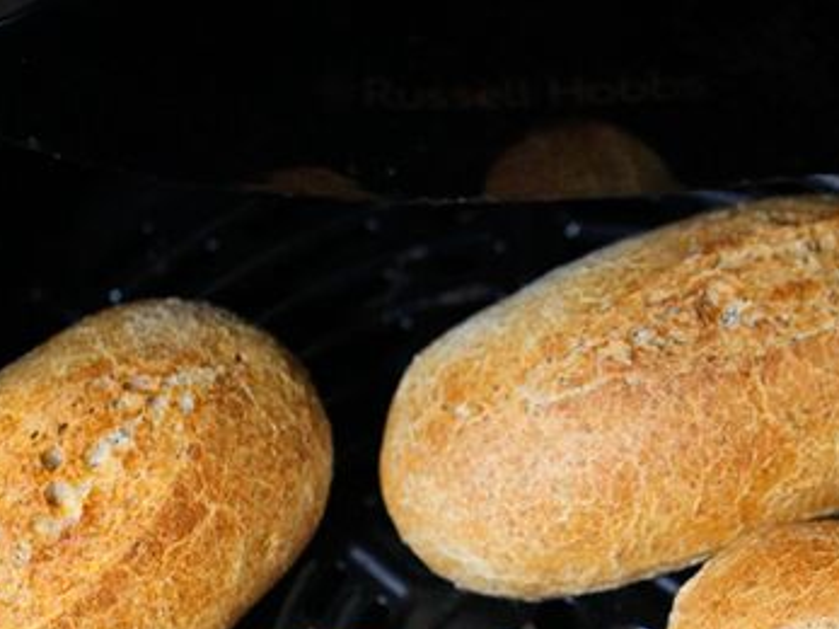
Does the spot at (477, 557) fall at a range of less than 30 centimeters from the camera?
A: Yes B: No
B
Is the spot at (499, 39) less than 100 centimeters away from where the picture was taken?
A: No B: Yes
B
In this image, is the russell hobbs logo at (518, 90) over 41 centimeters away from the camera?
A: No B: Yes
B
